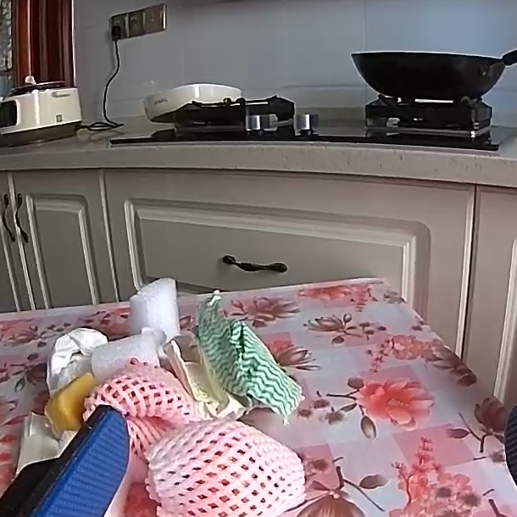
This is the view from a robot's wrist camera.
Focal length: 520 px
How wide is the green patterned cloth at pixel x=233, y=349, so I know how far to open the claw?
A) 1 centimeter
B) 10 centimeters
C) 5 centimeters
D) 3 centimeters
C
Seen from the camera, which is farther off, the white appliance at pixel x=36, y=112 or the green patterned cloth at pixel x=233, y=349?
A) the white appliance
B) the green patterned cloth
A
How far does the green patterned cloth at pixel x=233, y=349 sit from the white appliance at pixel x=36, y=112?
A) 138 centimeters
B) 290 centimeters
A
